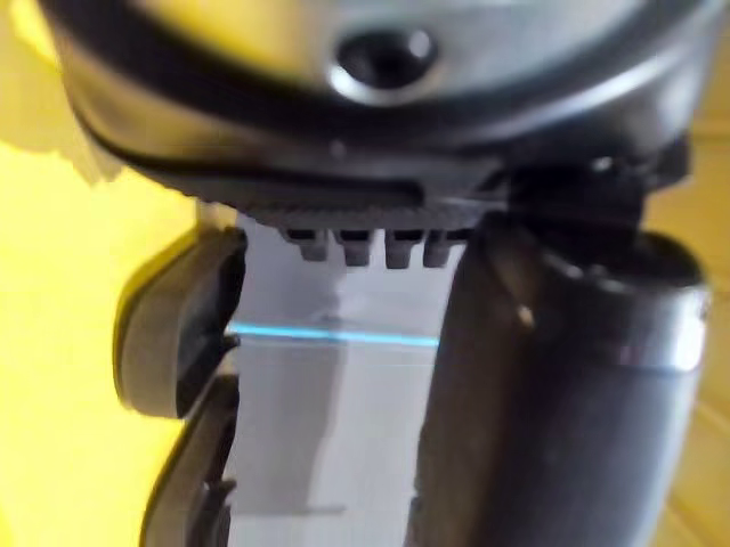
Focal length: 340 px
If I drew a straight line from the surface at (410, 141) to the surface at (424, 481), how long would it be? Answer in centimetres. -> 6.5 cm
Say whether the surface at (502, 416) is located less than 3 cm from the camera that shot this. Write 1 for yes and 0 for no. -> 0
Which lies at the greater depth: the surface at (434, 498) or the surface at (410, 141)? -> the surface at (434, 498)
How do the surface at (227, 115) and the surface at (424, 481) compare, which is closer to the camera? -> the surface at (227, 115)
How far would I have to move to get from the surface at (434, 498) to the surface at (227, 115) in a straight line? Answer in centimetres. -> 7.2 cm
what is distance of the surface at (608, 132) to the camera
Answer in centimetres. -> 4.5 cm
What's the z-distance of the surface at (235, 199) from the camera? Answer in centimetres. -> 6.3 cm
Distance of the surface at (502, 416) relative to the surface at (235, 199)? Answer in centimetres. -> 5.7 cm
